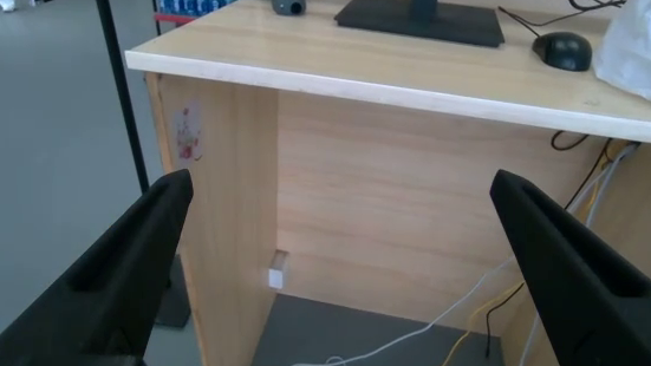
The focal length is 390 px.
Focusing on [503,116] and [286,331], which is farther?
[286,331]

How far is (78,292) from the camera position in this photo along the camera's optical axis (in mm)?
75

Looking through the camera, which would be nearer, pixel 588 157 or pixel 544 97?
pixel 544 97

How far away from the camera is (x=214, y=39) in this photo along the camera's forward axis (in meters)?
0.443

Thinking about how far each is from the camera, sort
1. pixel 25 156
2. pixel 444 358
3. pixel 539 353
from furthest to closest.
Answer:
1. pixel 25 156
2. pixel 444 358
3. pixel 539 353

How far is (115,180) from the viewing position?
1.714 meters

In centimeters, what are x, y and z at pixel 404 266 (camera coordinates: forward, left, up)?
(110.4, -22.7, -24.3)

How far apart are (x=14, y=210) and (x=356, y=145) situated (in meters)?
1.545

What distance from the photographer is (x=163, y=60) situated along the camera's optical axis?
38.6 cm

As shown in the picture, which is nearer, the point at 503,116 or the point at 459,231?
the point at 503,116

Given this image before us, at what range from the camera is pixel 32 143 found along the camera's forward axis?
1.908 m

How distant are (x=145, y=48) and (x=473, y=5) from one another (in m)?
0.566

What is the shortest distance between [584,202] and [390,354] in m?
0.660

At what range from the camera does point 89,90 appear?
2.279m

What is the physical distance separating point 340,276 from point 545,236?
111.4 cm

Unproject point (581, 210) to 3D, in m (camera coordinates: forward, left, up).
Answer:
(0.858, -0.571, -0.063)

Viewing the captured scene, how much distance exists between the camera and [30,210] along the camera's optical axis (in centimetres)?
156.2

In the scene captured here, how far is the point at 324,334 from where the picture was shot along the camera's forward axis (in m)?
1.159

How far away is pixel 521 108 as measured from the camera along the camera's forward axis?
0.356 m

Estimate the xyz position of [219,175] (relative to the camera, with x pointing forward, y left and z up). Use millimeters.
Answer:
(639, 180, 12)

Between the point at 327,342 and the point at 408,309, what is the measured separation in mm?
277

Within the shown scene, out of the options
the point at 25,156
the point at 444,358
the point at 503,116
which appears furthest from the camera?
the point at 25,156

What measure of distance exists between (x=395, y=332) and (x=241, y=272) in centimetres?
57.1
